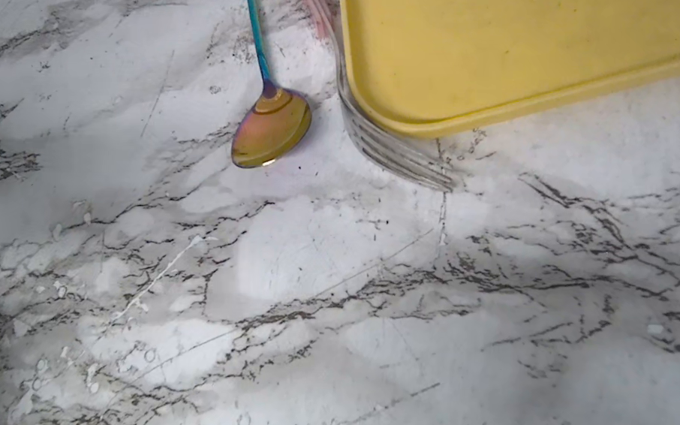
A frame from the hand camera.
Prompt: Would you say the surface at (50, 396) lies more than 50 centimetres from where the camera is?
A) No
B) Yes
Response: A)

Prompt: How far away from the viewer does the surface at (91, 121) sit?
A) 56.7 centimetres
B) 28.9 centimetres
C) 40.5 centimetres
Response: B)

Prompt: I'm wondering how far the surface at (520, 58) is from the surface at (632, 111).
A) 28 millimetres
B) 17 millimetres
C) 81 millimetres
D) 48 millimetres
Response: D)

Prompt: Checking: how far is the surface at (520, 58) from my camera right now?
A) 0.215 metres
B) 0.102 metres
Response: A)

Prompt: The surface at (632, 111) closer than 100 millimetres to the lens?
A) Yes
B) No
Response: B)

